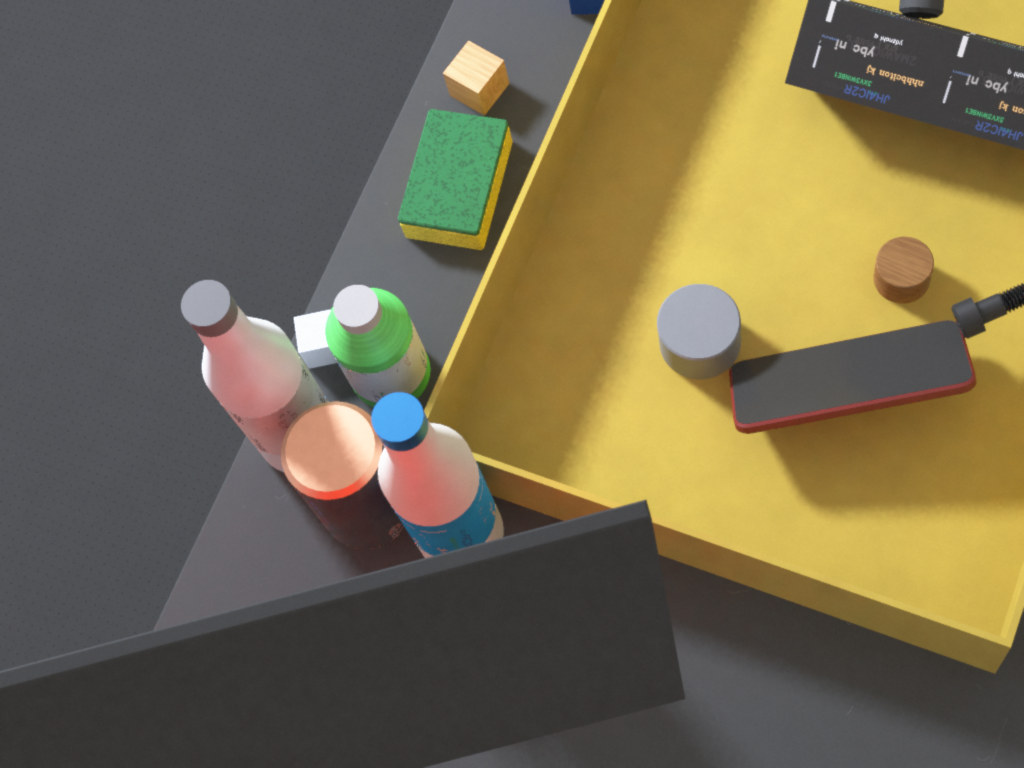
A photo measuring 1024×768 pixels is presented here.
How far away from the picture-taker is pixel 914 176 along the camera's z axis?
1259 mm

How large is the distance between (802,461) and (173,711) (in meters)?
0.550

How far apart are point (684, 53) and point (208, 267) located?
108.9 cm

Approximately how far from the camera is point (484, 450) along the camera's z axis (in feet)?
4.019

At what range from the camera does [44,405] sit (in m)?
2.228

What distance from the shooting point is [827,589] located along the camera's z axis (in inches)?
43.30

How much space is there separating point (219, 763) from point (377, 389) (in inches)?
14.90

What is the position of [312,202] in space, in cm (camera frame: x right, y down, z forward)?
(-26.0, -23.7, 228.5)

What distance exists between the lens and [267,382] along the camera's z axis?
1.104 m

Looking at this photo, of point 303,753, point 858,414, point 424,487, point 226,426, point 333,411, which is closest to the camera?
point 303,753

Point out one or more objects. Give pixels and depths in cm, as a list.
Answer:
- phone (850, 377): 116.8 cm

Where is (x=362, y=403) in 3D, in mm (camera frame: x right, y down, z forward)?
(-107, 14, 1253)

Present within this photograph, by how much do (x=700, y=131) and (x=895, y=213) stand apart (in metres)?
0.156

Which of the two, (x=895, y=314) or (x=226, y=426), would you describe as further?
(x=226, y=426)

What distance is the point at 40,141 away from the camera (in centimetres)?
237.4

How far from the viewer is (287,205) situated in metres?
2.288

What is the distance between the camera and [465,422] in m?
1.235

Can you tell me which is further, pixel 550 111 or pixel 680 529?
pixel 550 111
